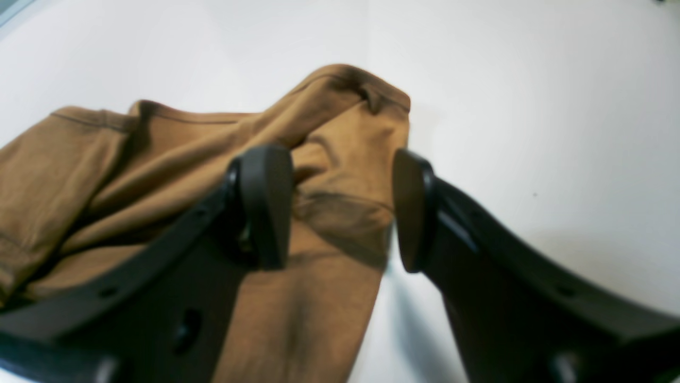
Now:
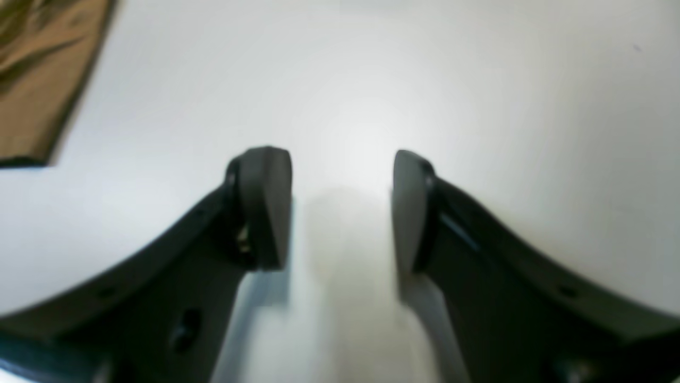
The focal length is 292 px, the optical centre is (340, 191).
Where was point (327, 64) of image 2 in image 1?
hidden
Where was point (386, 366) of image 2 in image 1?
out of view
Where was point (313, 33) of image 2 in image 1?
hidden
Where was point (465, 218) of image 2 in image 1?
on the gripper
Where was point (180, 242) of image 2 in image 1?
on the gripper
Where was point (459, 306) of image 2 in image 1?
on the gripper
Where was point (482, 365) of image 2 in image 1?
on the gripper
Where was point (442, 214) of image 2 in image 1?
on the gripper
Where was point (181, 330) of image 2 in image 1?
on the gripper
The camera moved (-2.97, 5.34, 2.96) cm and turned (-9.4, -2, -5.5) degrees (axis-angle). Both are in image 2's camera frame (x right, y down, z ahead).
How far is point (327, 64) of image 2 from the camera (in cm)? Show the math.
Match in image 1: hidden, so can't triangulate
Depth by eye: about 14.4 cm
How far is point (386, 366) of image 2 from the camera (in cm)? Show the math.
Match in image 1: out of view, so can't triangulate
Depth by eye: about 10.1 cm
